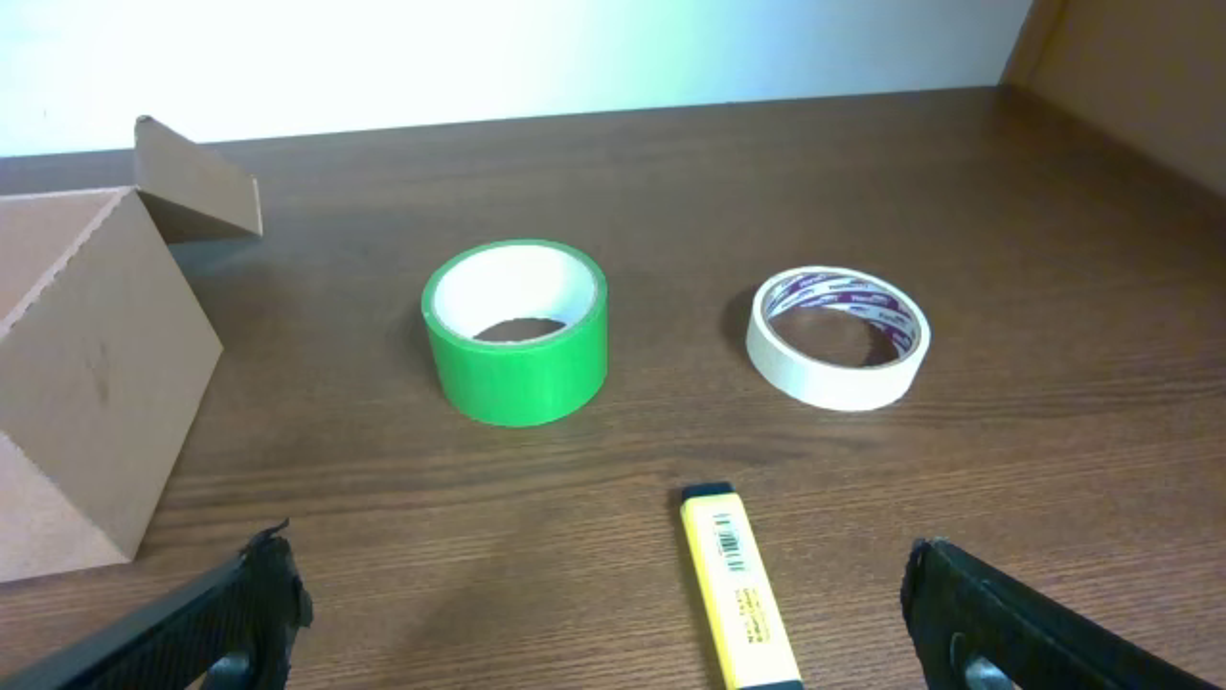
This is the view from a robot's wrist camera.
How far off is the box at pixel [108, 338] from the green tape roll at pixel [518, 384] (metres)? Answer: About 0.167 m.
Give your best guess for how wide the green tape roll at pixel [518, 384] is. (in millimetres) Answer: About 82 mm.
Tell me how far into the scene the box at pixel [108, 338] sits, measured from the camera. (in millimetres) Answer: About 250 mm.
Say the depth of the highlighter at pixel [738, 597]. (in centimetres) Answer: About 22.6 cm.
